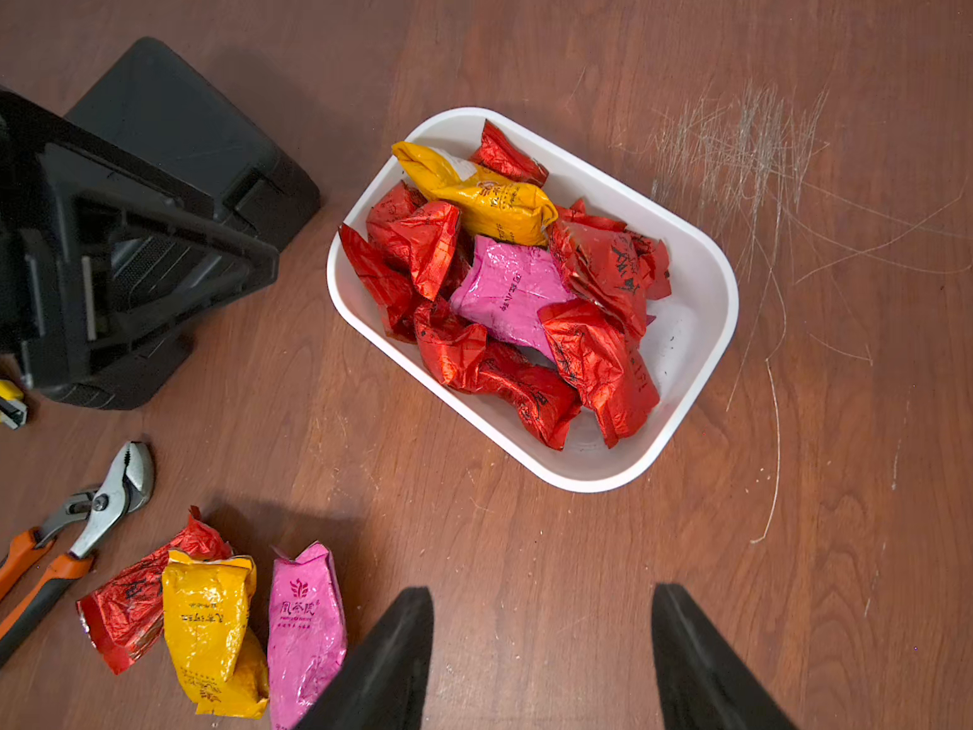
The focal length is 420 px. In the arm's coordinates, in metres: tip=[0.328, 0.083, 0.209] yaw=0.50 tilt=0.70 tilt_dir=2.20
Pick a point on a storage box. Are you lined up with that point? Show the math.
Storage box: at (614, 481)
Where the gripper would land if lowered straight down: (577, 523)
Offset right in the picture ≈ 0.022 m
Offset up in the picture ≈ 0.026 m
Picture right, in the arm's axes = (cos(yaw), sin(yaw)) = (cos(0.50), sin(0.50)) = (0.878, 0.479)
Picture up, in the arm's axes = (-sin(yaw), cos(yaw)) = (-0.479, 0.878)
Move = offset right * picture right + offset up * picture up = 0.022 * (0.878, 0.479) + 0.026 * (-0.479, 0.878) = (0.007, 0.033) m
New position = tip + move = (0.328, 0.083) + (0.007, 0.033) = (0.335, 0.116) m
Distance to move = sqrt(0.007^2 + 0.033^2) = 0.034 m
Lined up (within 0.02 m)? 0.034 >= 0.02, so no
